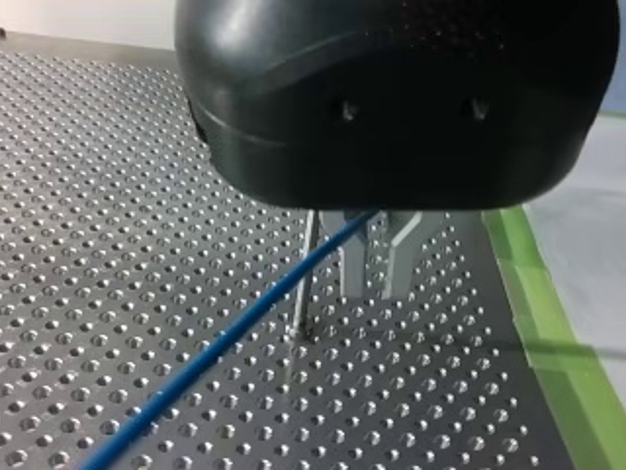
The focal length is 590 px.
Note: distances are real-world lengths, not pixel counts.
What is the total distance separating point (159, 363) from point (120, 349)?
0.03 meters

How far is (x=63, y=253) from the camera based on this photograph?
421mm

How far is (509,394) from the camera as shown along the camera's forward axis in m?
0.36

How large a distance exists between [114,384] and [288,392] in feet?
0.32

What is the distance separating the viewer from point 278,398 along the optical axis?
0.34 metres

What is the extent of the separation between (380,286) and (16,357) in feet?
0.77

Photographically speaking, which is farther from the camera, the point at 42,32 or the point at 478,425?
the point at 42,32

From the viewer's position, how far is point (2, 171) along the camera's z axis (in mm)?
489

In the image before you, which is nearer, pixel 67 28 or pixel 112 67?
pixel 112 67

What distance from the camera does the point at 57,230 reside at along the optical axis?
0.44 meters

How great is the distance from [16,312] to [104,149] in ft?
0.67

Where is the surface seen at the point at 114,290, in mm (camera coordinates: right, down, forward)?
(-130, 37, 394)

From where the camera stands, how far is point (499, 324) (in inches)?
16.27

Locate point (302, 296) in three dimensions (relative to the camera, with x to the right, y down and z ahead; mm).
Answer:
(-7, 38, 368)

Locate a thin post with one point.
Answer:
[304, 281]

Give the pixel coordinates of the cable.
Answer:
[233,328]

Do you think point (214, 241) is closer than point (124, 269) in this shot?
No

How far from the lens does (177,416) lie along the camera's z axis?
1.058 ft

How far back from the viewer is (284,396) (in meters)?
0.34
